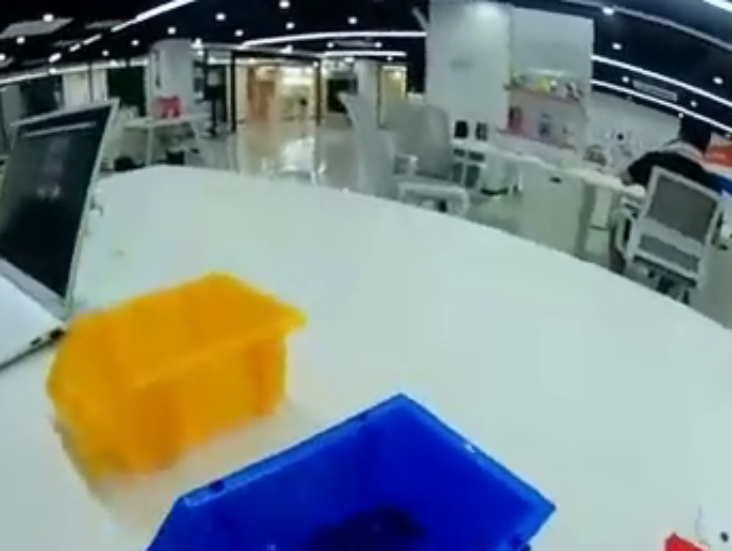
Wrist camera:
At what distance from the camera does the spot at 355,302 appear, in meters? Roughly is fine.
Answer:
0.53
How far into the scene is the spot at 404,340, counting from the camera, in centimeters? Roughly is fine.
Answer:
46
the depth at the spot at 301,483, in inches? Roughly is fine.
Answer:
8
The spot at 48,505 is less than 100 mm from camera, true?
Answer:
no
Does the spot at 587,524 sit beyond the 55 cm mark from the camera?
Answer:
no
